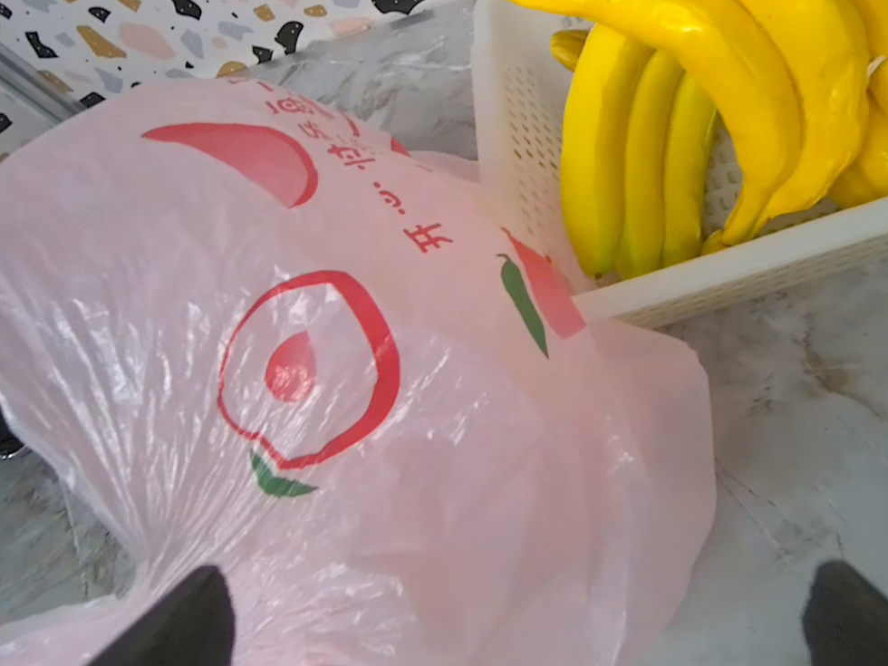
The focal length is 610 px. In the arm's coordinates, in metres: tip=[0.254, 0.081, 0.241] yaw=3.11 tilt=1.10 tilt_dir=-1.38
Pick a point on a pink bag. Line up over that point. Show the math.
Pink bag: pixel (255, 318)
Where the gripper would land: (729, 660)
Error right in the image ~ -0.090 m
Error up in the image ~ 0.070 m
Image right, in the arm's axes = (cos(yaw), sin(yaw)) = (cos(3.11), sin(3.11)) = (-1.000, 0.032)
Image up, in the arm's axes = (-sin(yaw), cos(yaw)) = (-0.032, -1.000)
Move = error right * image right + error up * image up = -0.090 * (-1.000, 0.032) + 0.070 * (-0.032, -1.000) = (0.088, -0.073) m
New position = tip + move = (0.254, 0.081) + (0.088, -0.073) = (0.342, 0.008) m
Distance to move = sqrt(0.088**2 + (-0.073)**2) = 0.114 m
Lined up before moving (within 0.02 m)? 0.114 >= 0.02, so no
